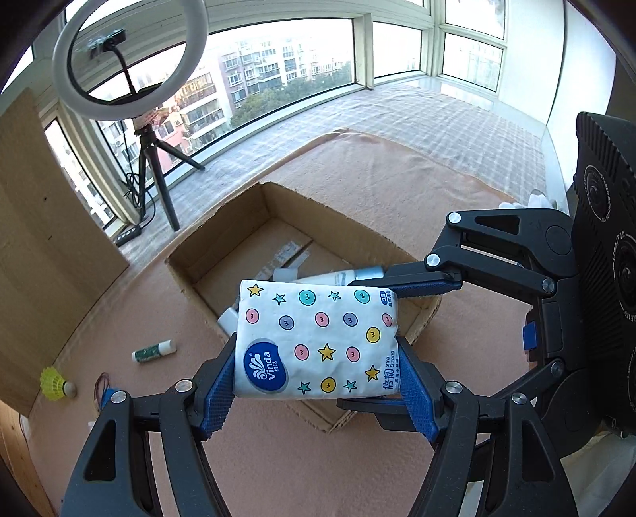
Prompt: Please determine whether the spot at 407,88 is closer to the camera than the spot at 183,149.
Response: nope

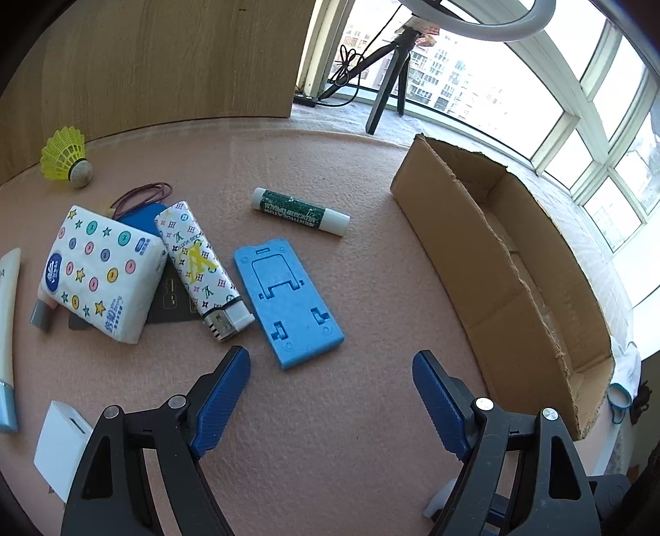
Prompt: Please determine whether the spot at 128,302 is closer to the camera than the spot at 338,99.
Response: yep

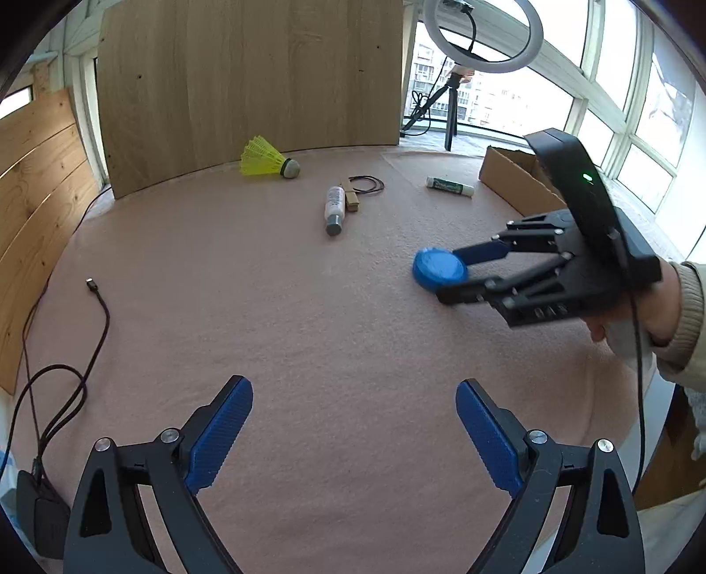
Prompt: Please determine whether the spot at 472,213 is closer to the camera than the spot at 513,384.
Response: nope

